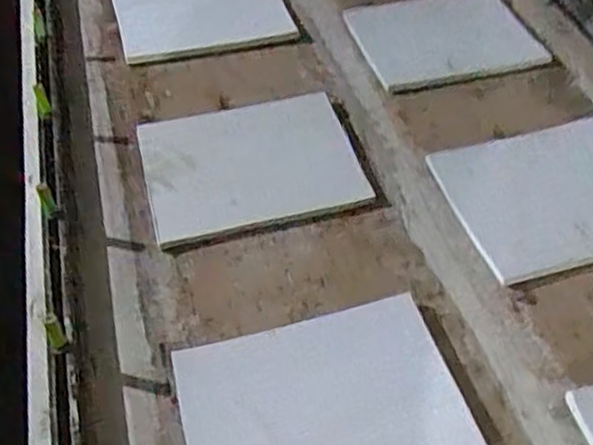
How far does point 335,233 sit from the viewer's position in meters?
0.856

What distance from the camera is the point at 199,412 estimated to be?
700mm

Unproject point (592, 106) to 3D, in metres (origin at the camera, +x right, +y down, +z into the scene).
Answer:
(0.412, -0.161, 0.961)

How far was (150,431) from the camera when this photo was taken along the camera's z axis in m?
0.699

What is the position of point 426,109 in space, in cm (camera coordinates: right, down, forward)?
(18.4, -16.0, 99.5)

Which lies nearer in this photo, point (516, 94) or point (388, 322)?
point (388, 322)

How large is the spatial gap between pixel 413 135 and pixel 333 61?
0.194 metres

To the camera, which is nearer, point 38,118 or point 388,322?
point 388,322

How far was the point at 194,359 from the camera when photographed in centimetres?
73.9

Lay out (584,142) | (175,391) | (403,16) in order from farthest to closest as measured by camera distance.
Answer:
(403,16), (584,142), (175,391)

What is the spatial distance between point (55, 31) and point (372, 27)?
1.570 ft

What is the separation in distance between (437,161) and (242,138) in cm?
26.1

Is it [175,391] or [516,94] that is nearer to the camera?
[175,391]

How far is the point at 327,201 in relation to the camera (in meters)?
0.873

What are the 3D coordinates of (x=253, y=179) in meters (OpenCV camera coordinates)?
(-0.054, -0.055, 0.899)

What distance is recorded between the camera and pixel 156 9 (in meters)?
1.207

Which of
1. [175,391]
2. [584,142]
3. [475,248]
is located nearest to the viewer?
[175,391]

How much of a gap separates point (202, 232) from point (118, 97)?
0.306 meters

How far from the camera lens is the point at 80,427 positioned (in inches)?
27.81

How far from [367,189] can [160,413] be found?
0.363 metres

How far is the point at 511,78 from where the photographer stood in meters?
1.023

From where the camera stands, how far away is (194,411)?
70.1cm

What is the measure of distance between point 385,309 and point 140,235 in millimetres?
310
